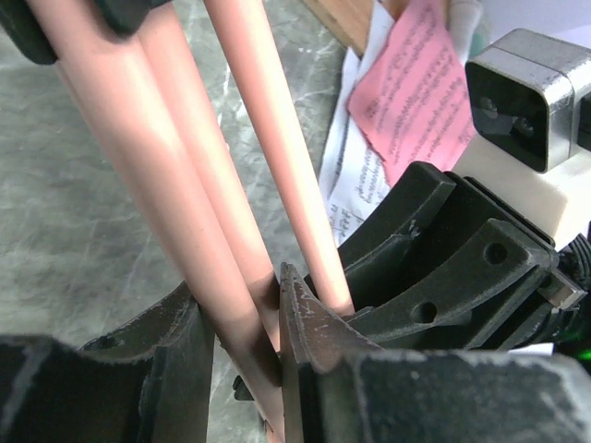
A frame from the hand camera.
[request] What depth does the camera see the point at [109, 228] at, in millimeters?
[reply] 203 millimeters
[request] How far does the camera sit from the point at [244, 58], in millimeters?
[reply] 97 millimeters
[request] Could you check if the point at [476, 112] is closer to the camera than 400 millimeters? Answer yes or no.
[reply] yes
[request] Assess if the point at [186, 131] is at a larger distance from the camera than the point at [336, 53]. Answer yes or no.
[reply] no
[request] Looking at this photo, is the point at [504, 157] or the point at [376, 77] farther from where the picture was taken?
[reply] the point at [376, 77]
